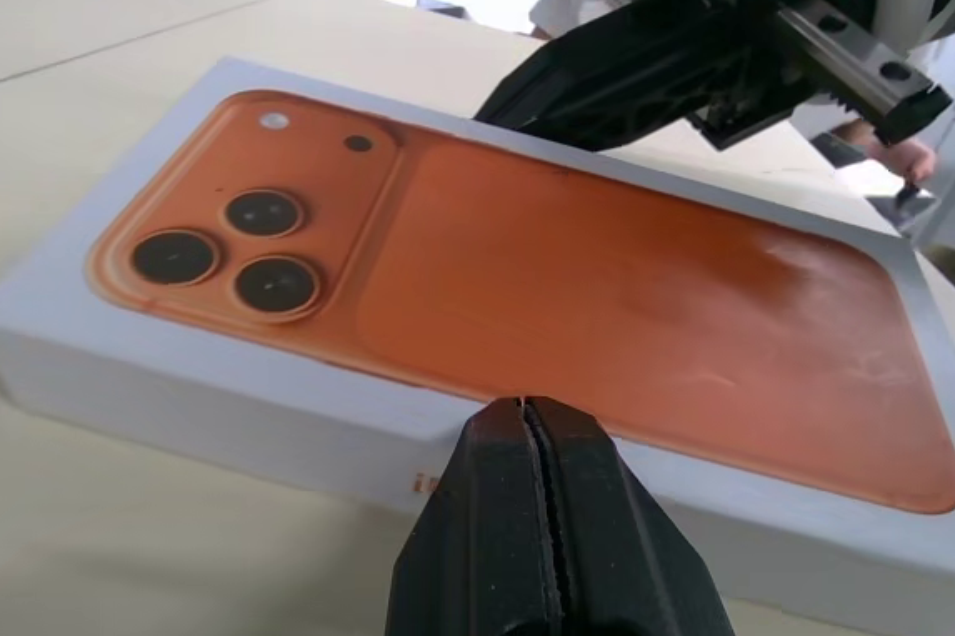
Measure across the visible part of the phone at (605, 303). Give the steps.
Actual size ≈ 15.4 cm
Edges: (147, 186), (930, 387)
Size in the image = √((930 - 147)² + (387 - 186)²) = 808 px
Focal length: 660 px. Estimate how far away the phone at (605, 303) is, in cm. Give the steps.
Distance from the camera = focal length · actual size / size in the image = 660 · 15.4 / 808 = 12.6 cm
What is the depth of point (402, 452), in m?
0.102
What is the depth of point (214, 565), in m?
0.113
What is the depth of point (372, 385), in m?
0.102
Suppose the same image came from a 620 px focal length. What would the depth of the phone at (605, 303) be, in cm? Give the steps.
Distance from the camera = focal length · actual size / size in the image = 620 · 15.4 / 808 = 11.8 cm
